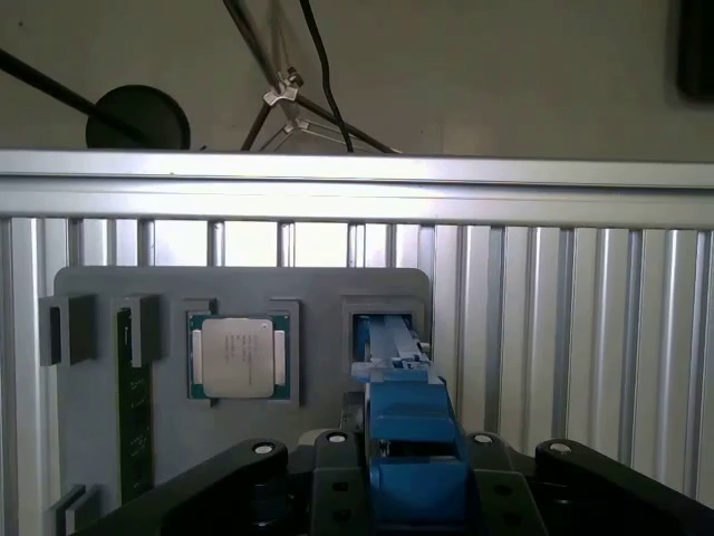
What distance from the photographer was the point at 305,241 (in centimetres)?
25.2

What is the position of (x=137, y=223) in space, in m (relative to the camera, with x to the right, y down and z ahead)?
(-0.124, -0.029, 0.250)

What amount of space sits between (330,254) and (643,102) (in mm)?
1181

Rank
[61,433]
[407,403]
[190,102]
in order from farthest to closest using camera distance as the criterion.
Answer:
[190,102] > [61,433] > [407,403]

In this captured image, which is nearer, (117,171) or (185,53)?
(117,171)

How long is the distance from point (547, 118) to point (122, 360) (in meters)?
1.13

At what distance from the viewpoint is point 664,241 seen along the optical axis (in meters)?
0.26

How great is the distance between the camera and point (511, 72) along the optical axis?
1.08m

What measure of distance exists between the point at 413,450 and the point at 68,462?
22.8 centimetres

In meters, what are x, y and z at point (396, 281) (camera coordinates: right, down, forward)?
(0.022, 0.004, 0.241)

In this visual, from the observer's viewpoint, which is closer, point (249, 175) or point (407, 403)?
point (407, 403)

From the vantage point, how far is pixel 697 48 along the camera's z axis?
1.05 metres

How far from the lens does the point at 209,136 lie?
3.431 feet

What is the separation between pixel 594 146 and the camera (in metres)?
1.08

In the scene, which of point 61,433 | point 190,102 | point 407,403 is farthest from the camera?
point 190,102

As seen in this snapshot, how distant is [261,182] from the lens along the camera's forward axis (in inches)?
9.85

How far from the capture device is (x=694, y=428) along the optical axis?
0.838 feet

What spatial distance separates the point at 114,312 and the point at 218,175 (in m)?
0.09

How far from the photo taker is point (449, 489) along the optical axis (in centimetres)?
9.8

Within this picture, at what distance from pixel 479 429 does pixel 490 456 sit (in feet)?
0.51

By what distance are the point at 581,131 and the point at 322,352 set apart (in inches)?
43.14

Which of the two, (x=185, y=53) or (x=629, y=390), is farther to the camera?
(x=185, y=53)

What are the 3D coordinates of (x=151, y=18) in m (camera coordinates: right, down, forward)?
(-0.493, -0.614, 1.049)
